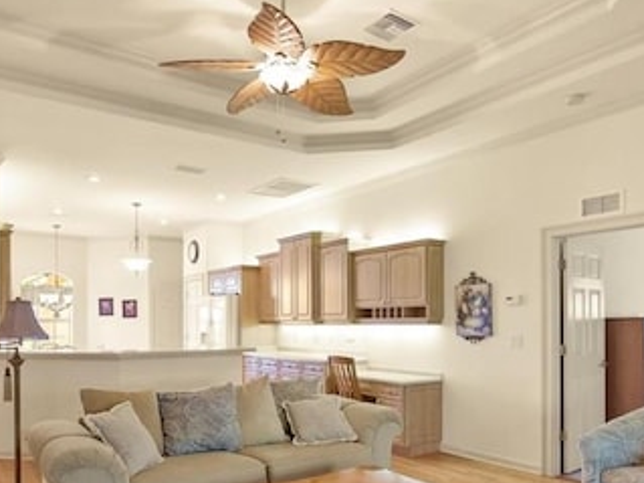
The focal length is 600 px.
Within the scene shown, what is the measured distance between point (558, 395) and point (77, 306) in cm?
890

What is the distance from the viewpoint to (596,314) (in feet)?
17.8

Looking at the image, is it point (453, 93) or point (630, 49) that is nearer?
point (630, 49)

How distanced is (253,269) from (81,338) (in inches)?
169

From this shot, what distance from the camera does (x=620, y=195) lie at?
14.9 feet

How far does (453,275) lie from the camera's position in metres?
5.89

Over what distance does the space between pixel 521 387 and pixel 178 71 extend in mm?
3755

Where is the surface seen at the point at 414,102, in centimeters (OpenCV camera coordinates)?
(73, -108, 488)

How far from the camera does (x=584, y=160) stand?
15.8 ft

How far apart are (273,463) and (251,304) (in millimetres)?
5335

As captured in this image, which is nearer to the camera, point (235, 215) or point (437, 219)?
point (437, 219)

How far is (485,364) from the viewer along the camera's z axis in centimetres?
546

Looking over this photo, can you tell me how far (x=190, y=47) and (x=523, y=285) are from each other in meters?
3.27

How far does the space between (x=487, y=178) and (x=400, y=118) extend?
3.39 feet

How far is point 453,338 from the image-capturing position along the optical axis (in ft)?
19.1

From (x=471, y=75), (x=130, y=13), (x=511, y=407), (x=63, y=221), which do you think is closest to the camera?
(x=130, y=13)

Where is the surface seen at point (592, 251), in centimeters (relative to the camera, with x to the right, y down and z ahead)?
(243, 11, 542)

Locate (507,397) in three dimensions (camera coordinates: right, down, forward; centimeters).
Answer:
(165, 139, 522)

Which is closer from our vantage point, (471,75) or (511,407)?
(471,75)

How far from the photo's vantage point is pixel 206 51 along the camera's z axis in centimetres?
419

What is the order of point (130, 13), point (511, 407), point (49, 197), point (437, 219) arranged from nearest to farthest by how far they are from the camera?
point (130, 13) → point (511, 407) → point (437, 219) → point (49, 197)

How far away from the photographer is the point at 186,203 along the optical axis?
27.0 ft

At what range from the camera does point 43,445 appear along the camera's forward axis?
3165 millimetres
